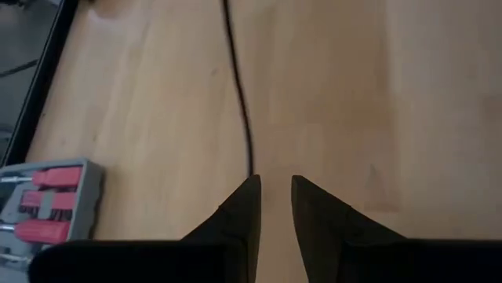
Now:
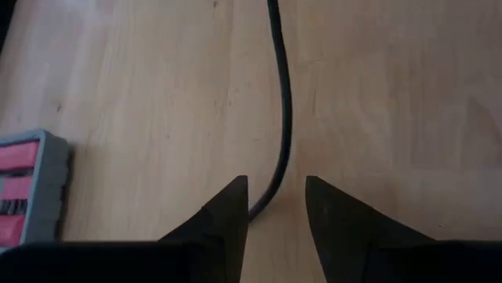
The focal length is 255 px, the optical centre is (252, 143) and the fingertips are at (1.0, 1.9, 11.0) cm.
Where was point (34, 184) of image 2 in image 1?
[78, 198]
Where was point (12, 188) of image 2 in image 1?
[60, 200]
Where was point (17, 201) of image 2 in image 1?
[62, 210]
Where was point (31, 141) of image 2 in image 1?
[76, 166]
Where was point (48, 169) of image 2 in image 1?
[87, 188]
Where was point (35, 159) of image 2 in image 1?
[79, 180]
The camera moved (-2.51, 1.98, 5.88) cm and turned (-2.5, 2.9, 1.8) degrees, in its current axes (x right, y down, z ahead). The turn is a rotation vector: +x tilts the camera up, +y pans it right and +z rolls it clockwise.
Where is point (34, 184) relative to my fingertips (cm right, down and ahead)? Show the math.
Match in image 1: (78, 198)
Lens distortion: small
With the camera's turn undone = (78, 198) rotated by (2.5, -2.9, -1.8) degrees = (62, 194)
Disparity in x = 62 − 34 = 28 px
Pixels from centre = 62 − 252 = -190 px
Depth = (focal length × move right − pixels from centre × move ahead) / disparity = (255 × (-2.51) − (-190) × 5.88) / 28 = (-640.05 − (-1117.2)) / 28 = 477.15 / 28 = 17.0 cm
Right of the camera ≈ -14.7 cm
Down from the camera ≈ 2.8 cm
Offset = (right, down, depth) − fingertips = (-14.7, 2.8, 17.0) − (1.0, 1.9, 11.0) = (-15.7, 0.9, 6.0) cm
Between the fingers? no
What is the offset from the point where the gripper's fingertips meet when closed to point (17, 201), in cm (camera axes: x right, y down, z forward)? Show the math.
Match in image 1: (62, 210)
Lens distortion: small
With the camera's turn undone = (62, 210) rotated by (2.5, -2.9, -1.8) degrees = (46, 207)
Disparity in x = 46 − 17 = 29 px
Pixels from centre = 46 − 252 = -206 px
Depth = (focal length × move right − pixels from centre × move ahead) / disparity = (255 × (-2.51) − (-206) × 5.88) / 29 = (-640.05 − (-1211.28)) / 29 = 571.23 / 29 = 19.7 cm
Right of the camera ≈ -18.4 cm
Down from the camera ≈ 4.5 cm
Offset = (right, down, depth) − fingertips = (-18.4, 4.5, 19.7) − (1.0, 1.9, 11.0) = (-19.4, 2.6, 8.7) cm
Between the fingers? no
